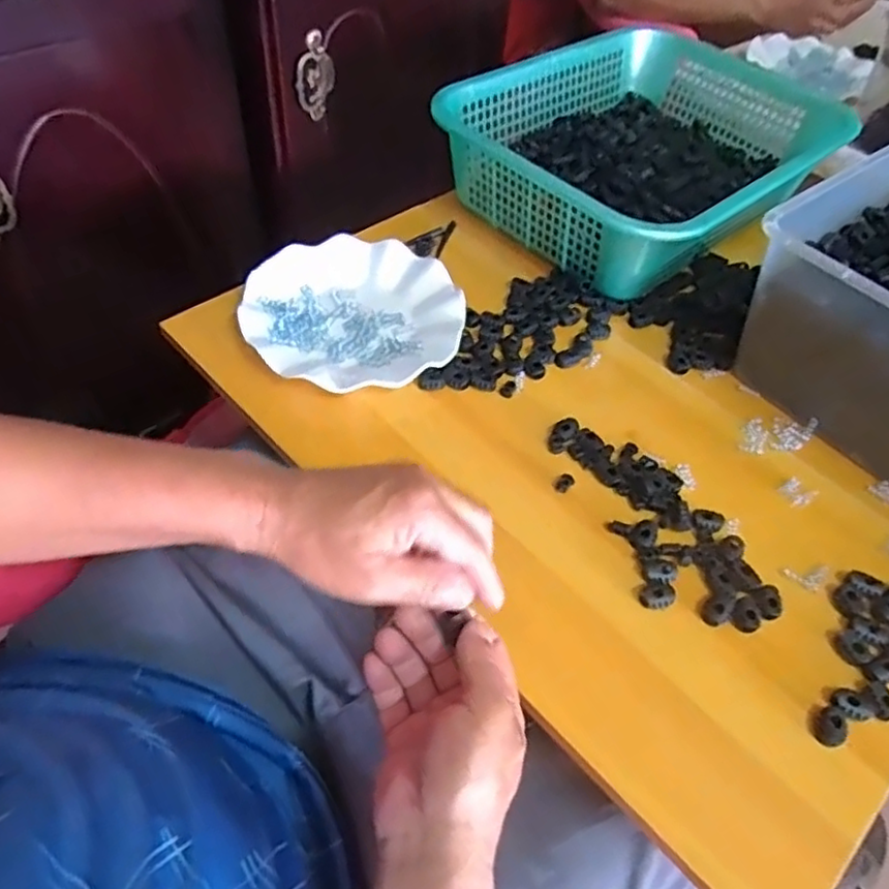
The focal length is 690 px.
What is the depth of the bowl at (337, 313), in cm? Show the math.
Edges: (237, 313), (465, 313)
True size ≈ 19.7 cm
Size in pixels = 465 - 237 = 228 px
Distance = focal length * true size / size in pixels = 690 * 19.7 / 228 = 59.6 cm
